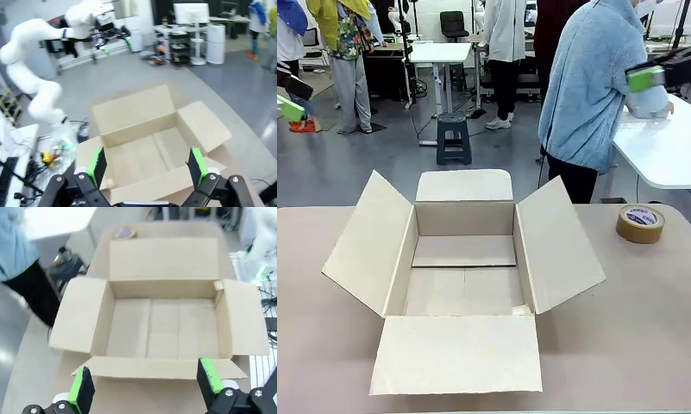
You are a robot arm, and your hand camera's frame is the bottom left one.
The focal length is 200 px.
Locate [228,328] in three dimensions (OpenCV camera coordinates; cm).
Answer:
(23.8, 4.9, 47.9)

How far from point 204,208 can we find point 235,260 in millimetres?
1722

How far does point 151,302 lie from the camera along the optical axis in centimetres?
66.6

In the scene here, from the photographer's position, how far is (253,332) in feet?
1.485

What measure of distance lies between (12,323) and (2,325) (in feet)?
0.537

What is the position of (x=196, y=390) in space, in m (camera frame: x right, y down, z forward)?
(0.162, 0.220, 0.492)

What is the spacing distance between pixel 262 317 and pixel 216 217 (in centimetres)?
220.7

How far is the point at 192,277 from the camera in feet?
1.882

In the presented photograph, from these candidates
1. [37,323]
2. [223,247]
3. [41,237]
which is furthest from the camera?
[37,323]

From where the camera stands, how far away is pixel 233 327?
1.523 feet

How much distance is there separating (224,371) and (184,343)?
0.721 ft

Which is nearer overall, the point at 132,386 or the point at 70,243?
the point at 132,386

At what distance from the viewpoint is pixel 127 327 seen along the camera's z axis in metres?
0.626

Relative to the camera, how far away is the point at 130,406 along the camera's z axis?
49.0 centimetres

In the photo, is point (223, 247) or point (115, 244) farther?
point (223, 247)

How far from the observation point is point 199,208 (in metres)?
2.227

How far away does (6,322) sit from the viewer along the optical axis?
6.052 ft

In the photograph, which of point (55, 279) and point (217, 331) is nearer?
point (217, 331)

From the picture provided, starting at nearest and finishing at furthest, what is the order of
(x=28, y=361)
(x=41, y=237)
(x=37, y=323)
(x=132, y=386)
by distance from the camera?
(x=132, y=386) → (x=41, y=237) → (x=28, y=361) → (x=37, y=323)

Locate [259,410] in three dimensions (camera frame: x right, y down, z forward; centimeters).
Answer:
(6.1, 4.9, 7.4)

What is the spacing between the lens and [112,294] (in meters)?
0.651

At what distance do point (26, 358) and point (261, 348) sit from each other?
5.948 feet

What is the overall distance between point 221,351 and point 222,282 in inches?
7.93
